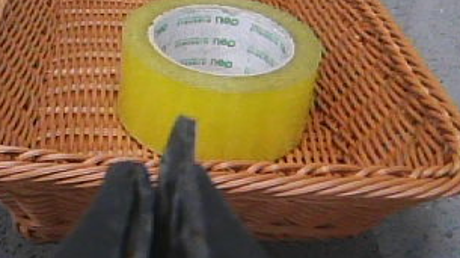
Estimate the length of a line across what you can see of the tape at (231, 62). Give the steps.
Physical span ≈ 10.2 cm
Edges: (121, 70), (314, 84)
Apparent span = sqrt((314 - 121)^2 + (84 - 70)^2) = 194 px
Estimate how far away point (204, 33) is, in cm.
44.6
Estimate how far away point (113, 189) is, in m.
0.107
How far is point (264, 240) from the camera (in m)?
0.361
